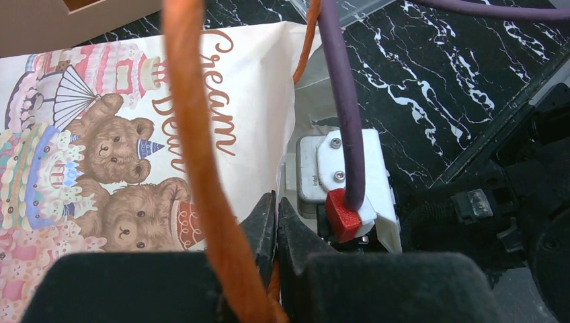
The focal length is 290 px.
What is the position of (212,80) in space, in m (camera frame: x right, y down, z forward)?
(-0.042, -0.053, 0.183)

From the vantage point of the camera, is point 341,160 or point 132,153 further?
point 132,153

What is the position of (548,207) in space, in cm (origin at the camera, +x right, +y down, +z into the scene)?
(11.2, 1.8, 12.0)

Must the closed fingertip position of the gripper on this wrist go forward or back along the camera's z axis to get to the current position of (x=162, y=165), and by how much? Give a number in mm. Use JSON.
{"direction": "forward", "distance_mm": 37}

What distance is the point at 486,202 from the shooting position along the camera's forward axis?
15.6cm

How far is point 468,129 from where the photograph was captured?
1.320 ft

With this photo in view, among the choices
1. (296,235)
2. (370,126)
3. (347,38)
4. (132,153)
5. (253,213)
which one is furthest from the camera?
(347,38)

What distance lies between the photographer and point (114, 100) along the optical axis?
19.4 centimetres

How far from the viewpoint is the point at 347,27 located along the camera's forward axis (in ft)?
1.35

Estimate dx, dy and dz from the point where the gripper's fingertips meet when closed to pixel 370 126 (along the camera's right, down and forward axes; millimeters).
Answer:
(120, -67, 227)

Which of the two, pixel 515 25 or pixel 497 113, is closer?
pixel 497 113

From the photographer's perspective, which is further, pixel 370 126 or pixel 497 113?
pixel 497 113

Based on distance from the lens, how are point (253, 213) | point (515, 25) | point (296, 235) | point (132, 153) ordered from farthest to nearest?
point (515, 25), point (132, 153), point (253, 213), point (296, 235)

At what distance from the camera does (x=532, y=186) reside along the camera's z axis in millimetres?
143

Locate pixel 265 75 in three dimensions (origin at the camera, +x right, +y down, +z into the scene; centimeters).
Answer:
(-0.8, -5.3, 17.4)

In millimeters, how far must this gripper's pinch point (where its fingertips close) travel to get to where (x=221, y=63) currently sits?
96

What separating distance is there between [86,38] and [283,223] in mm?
369

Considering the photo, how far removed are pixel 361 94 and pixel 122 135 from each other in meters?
0.30

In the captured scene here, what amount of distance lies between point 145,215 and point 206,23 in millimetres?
293

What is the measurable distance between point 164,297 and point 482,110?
50.0 centimetres

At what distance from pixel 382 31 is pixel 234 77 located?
13.01 inches

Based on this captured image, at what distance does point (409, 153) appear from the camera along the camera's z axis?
1.233ft

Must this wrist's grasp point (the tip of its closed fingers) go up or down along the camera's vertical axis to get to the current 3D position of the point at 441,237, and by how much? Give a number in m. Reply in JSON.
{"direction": "down", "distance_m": 0.023}

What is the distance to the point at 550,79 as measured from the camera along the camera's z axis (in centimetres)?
45.5

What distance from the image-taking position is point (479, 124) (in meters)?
0.41

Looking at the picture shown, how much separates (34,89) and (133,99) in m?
0.07

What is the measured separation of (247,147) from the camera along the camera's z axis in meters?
0.17
